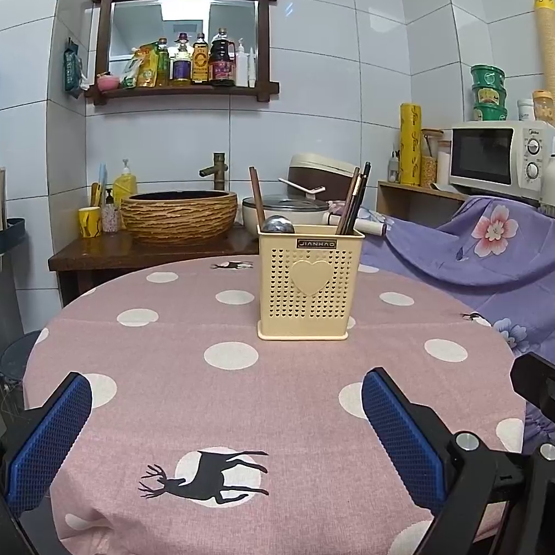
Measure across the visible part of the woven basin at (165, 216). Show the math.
Real size ≈ 35.3 cm
Opposite edges: (123, 219), (235, 216)
Apparent size = √((235 - 123)² + (219 - 216)²) = 112 px
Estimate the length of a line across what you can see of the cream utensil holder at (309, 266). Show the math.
Real size ≈ 13.3 cm
Opposite edges: (260, 282), (355, 283)
Apparent size = √((355 - 260)² + (283 - 282)²) = 95 px
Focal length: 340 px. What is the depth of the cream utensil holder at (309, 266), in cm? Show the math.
Depth = focal length × real size / apparent size = 340 × 13.3 / 95 = 47.6 cm
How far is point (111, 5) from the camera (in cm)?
103.3
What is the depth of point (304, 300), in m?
0.46
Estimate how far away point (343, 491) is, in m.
0.23
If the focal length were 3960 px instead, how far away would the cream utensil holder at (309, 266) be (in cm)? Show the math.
Depth = focal length × real size / apparent size = 3960 × 13.3 / 95 = 554.4 cm
